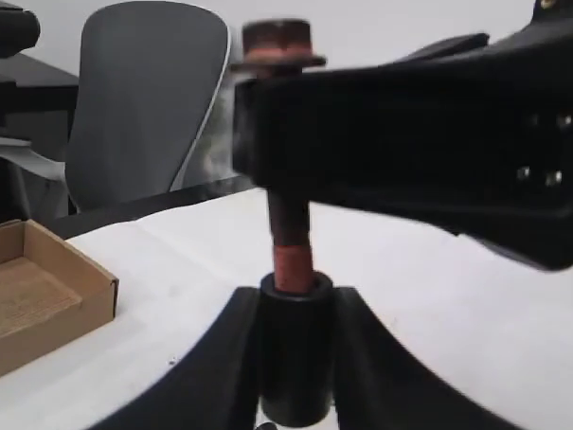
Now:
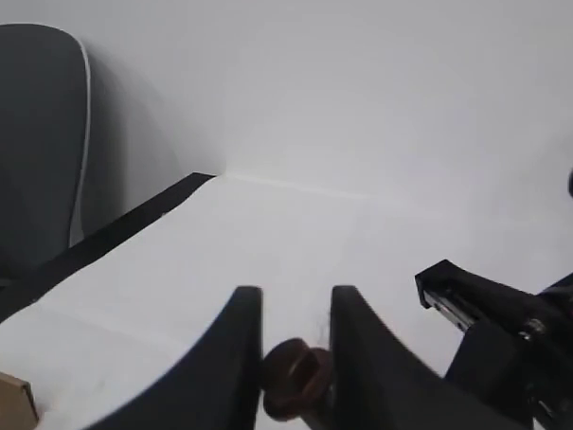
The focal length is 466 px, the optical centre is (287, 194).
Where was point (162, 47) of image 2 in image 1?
hidden
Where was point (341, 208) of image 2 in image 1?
[419, 226]
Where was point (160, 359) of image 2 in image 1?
[223, 291]
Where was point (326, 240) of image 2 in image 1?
[397, 246]
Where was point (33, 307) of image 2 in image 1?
[131, 223]
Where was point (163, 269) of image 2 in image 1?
[243, 228]
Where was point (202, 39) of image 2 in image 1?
[329, 45]
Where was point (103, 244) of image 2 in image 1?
[198, 198]
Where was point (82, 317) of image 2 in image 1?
[168, 244]
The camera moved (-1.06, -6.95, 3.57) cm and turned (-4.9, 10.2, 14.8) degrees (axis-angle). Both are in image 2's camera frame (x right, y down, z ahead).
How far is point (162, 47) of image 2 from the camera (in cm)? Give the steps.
Same point in image 1: hidden, so can't triangulate
Estimated depth ≈ 77.2 cm
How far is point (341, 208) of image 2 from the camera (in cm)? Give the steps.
Same point in image 1: (419, 226)
Lens distortion: small
Without the rotation = (419, 226) rotated by (4.9, -10.2, -14.8) degrees = (332, 163)
Disparity in y = 163 - 208 = -45 px
Pixels from centre = 163 - 194 = -31 px
Depth = (focal length × move down - pixels from centre × move ahead) / disparity = (466 × (-6.95) - (-31) × 3.57) / (-45) = (-3238.7 - (-110.67)) / (-45) = -3128.03 / (-45) = 69.5 cm
